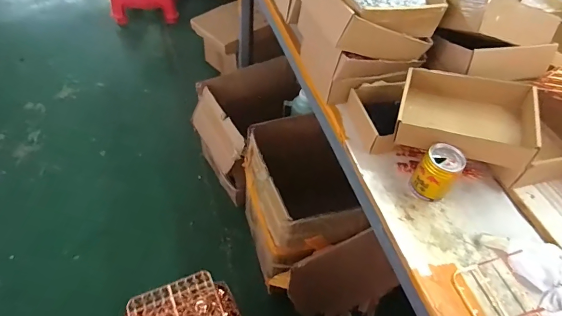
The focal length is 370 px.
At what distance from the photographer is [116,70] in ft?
5.730

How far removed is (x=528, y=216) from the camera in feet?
2.010

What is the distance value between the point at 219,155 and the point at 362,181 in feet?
2.181

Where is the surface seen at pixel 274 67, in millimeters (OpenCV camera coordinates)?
(-22, -332, 1346)

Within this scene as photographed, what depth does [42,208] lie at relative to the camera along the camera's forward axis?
123.7 centimetres

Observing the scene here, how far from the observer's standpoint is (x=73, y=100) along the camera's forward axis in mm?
1577

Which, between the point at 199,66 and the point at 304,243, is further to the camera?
the point at 199,66

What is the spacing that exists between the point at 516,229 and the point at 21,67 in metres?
2.032

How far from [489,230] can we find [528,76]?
0.352m

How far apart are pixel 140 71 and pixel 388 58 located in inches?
52.40

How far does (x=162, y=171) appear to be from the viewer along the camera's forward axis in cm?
141.9

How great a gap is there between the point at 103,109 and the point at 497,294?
152.3 centimetres

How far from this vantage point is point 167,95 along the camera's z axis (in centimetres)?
158.4

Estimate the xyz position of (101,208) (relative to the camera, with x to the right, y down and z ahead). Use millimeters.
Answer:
(-643, 182, 1313)

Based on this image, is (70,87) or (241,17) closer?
(241,17)

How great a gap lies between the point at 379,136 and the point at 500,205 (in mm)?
240

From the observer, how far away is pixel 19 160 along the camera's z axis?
4.742 ft

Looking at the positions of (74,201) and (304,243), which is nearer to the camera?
(304,243)

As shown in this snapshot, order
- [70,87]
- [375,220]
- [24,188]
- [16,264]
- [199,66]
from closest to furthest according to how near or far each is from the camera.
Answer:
[375,220], [16,264], [24,188], [70,87], [199,66]

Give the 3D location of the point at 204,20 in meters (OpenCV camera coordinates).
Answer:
(-0.343, -0.617, 1.645)

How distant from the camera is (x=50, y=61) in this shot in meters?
1.806

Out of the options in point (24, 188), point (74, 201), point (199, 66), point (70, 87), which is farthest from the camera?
point (199, 66)

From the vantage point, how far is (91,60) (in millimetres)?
1841
